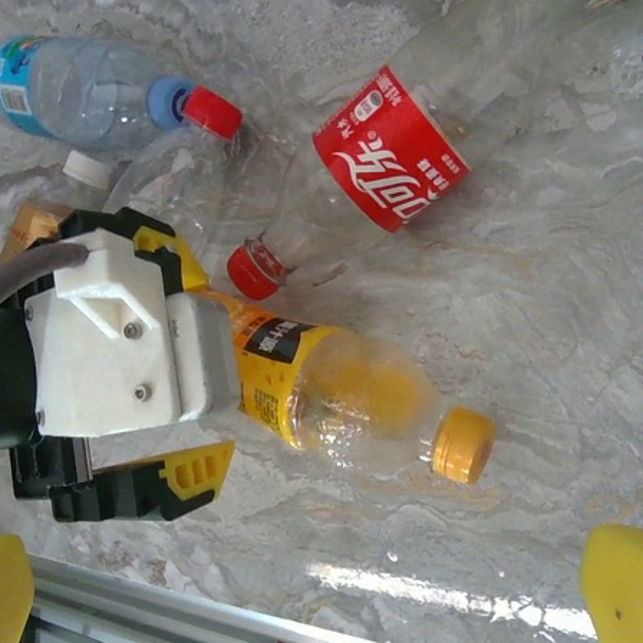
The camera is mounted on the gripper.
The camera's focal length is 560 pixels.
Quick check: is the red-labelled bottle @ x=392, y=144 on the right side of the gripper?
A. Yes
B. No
A.
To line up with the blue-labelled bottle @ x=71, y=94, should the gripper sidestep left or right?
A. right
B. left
B.
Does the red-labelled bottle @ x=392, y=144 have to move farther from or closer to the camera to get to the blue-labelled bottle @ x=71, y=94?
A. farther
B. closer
A.
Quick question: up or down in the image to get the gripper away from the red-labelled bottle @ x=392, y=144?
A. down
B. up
A.
